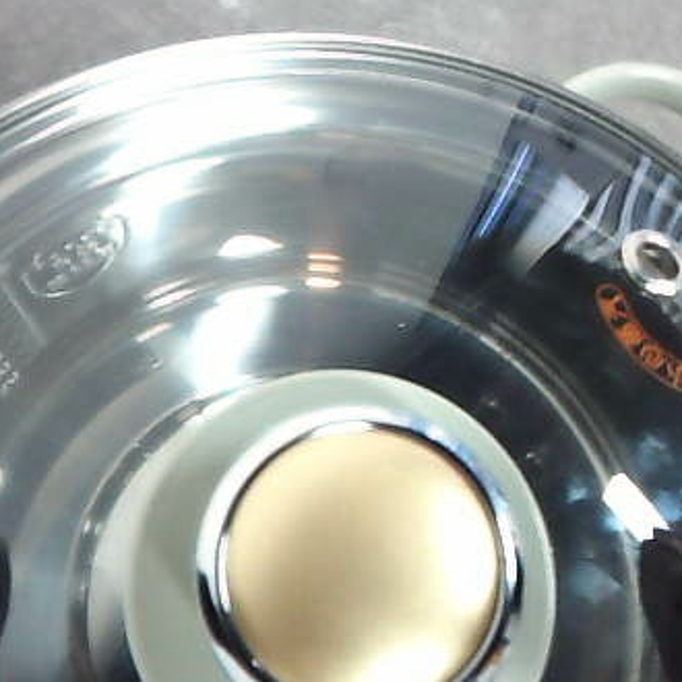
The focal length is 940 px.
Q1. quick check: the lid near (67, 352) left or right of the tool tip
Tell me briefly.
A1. My answer: left.

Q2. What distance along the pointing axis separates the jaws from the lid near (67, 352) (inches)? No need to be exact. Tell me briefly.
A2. About 4 inches, forward only.

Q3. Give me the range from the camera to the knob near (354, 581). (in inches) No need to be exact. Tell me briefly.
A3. That's 5 inches.

